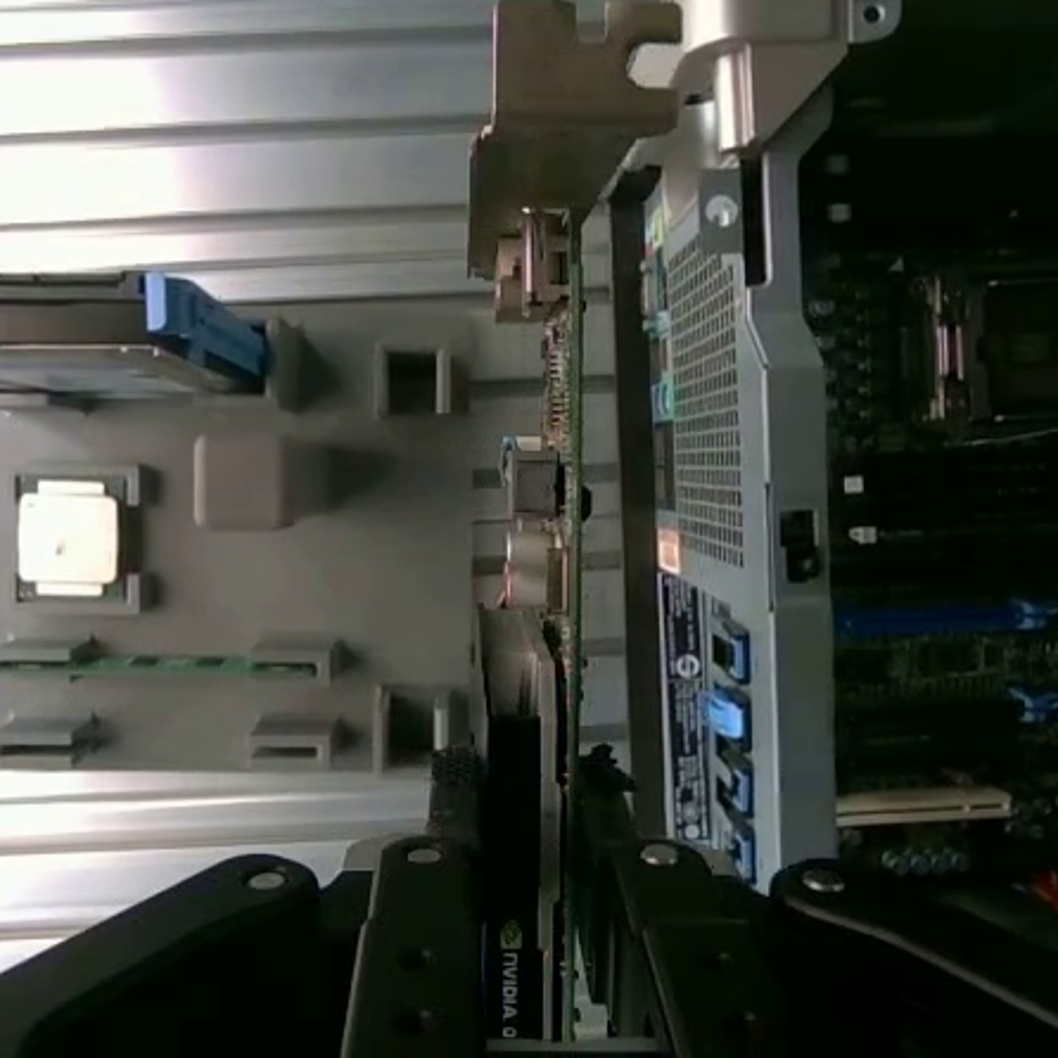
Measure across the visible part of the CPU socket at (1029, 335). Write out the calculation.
True size: about 7.1 cm
Edges: (1025, 261), (1035, 425)
Size in pixels = sqrt((1035 - 1025)^2 + (425 - 261)^2) = 164 px
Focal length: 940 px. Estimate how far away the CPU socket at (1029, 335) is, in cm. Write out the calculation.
Depth = focal length * true size / size in pixels = 940 * 7.1 / 164 = 40.7 cm
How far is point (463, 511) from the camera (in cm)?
41.7
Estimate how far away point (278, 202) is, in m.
0.417
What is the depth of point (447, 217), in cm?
41.9
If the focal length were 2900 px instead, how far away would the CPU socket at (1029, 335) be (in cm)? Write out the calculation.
Depth = focal length * true size / size in pixels = 2900 * 7.1 / 164 = 125.5 cm
